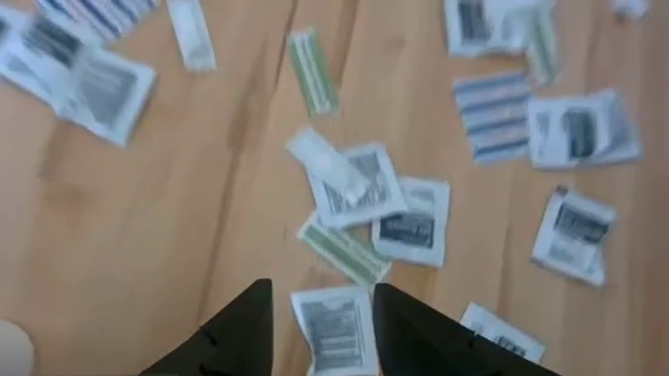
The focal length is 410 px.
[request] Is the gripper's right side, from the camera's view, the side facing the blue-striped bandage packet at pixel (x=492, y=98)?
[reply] Yes.
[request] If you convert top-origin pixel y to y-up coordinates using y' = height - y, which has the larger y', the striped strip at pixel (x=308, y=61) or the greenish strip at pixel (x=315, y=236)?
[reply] The striped strip.
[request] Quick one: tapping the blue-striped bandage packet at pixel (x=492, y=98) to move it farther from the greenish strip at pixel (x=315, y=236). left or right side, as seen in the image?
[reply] Left.
